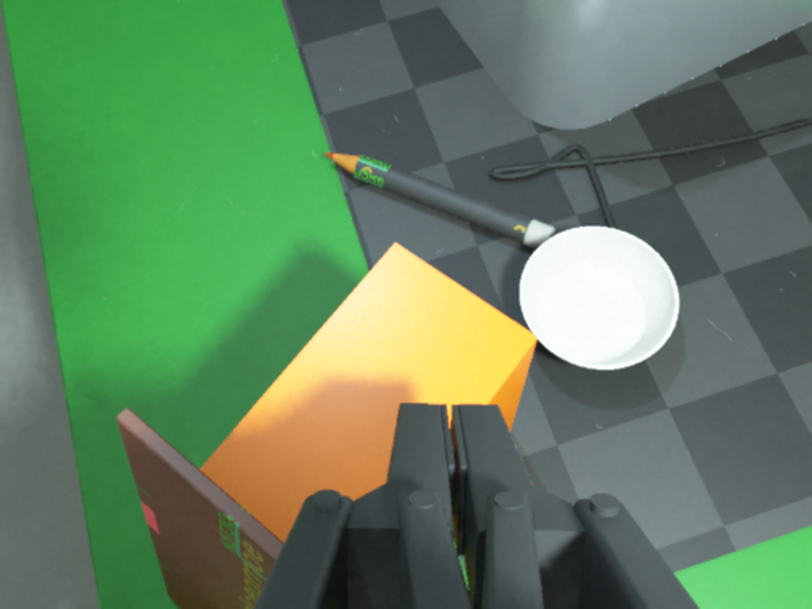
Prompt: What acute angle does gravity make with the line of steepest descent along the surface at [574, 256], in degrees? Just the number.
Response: 28

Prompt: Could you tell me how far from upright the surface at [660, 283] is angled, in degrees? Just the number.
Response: 20

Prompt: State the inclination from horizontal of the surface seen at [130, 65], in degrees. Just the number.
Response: 0

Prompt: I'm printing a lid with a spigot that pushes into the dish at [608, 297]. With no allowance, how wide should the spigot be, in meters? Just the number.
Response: 0.065

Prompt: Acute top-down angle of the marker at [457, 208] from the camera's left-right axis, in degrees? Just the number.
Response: 26

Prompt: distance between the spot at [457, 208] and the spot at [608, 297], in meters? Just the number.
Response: 0.083

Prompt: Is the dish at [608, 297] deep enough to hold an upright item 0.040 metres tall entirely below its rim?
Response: no

